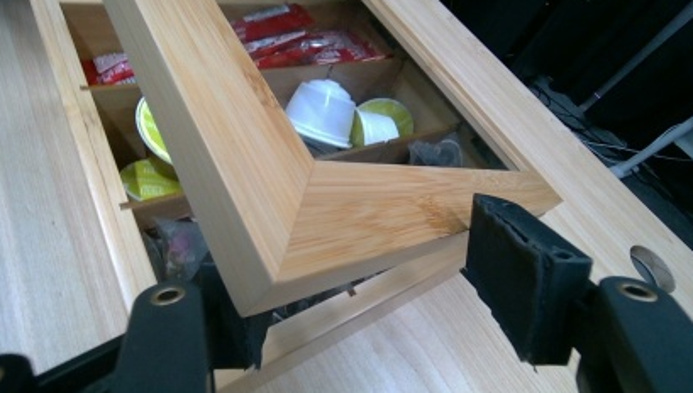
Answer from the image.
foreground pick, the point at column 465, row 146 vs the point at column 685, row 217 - The point at column 465, row 146.
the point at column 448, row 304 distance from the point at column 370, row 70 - 17.5 centimeters.
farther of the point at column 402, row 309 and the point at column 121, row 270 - The point at column 402, row 309.
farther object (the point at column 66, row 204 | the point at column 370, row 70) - The point at column 370, row 70.
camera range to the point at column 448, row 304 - 25.8 centimeters.
